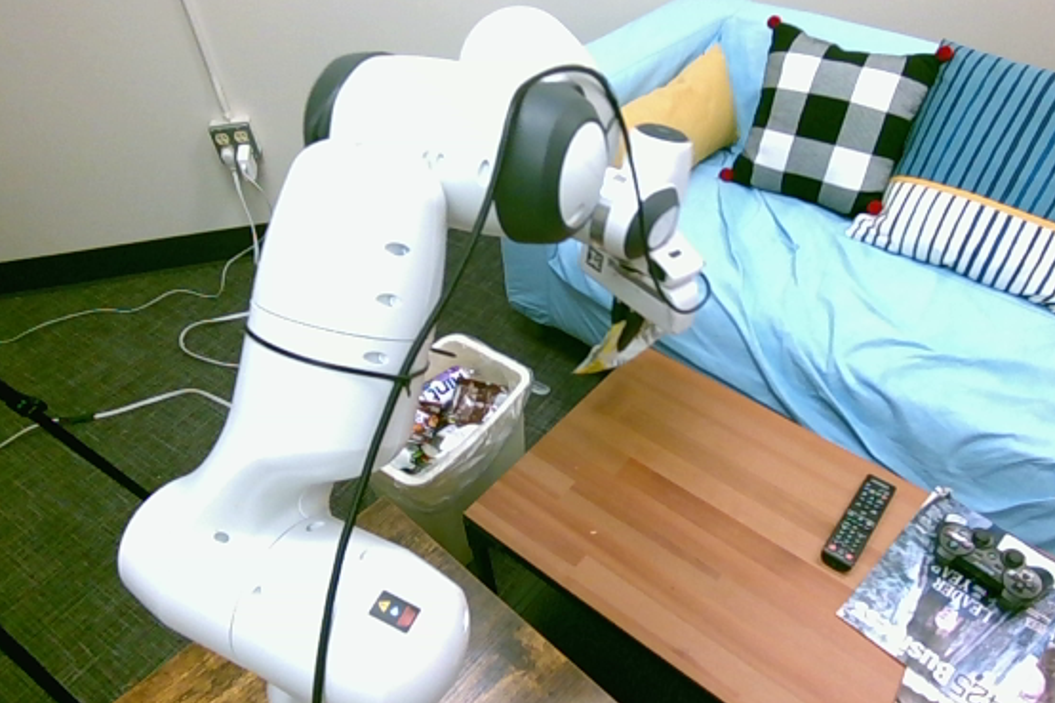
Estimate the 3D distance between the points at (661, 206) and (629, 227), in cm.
4.5
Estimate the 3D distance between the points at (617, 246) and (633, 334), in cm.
24.9
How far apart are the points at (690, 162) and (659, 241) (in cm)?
11.2
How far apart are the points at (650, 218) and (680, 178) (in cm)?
9.2
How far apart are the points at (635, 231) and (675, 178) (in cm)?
9.8
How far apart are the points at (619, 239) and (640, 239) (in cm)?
2.4
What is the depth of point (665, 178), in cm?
86.8
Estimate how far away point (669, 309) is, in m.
0.993
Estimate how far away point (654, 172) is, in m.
0.862
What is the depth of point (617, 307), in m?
1.086
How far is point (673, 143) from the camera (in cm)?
87.3
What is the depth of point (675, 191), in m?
0.878
